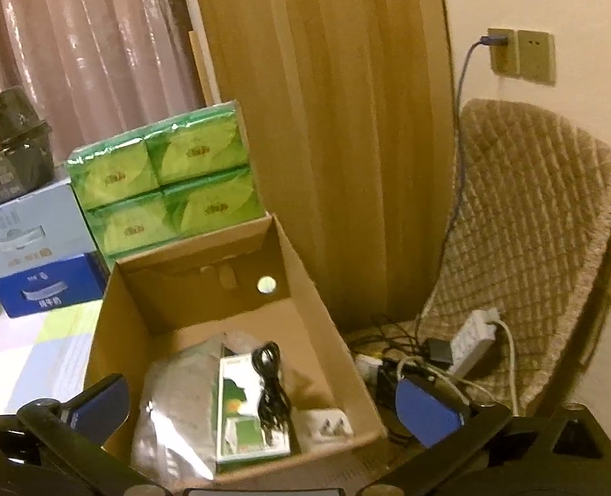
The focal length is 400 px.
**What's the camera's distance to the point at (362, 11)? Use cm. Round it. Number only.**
71

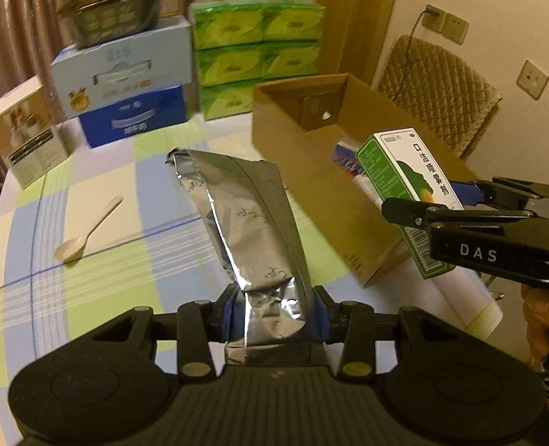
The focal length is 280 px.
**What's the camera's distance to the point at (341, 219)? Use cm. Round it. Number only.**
34

